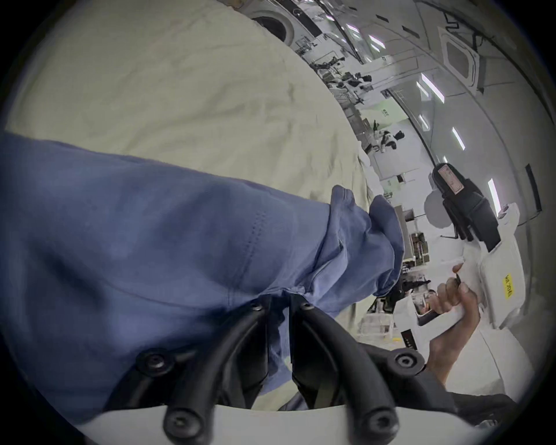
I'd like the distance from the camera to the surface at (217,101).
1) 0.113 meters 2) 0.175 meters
1) 0.113 meters
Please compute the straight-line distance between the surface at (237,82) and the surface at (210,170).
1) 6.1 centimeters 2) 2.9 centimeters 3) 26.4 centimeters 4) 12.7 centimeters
4) 12.7 centimeters
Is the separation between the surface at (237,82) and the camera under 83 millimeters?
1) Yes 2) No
2) No
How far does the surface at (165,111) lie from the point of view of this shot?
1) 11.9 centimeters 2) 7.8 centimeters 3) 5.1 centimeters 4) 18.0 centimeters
2) 7.8 centimeters
